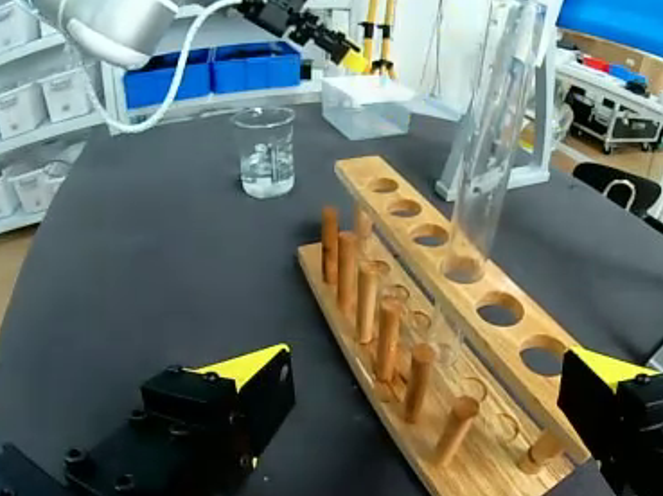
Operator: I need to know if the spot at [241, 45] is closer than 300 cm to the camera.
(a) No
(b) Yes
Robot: (b)
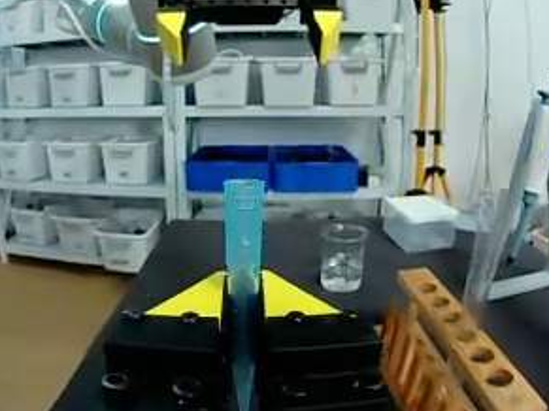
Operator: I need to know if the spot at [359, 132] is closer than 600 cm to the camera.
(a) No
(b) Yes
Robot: (b)
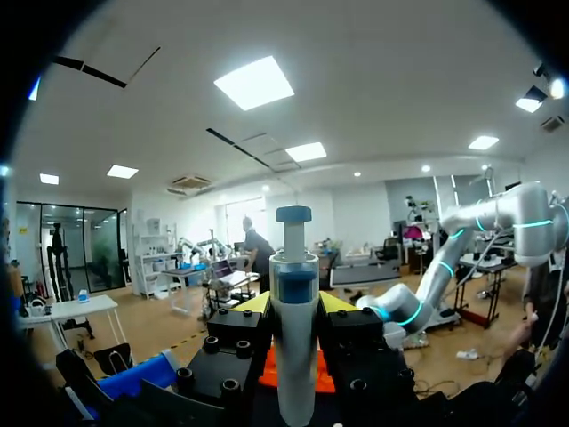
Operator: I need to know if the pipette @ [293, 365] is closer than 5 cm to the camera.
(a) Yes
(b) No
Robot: (b)
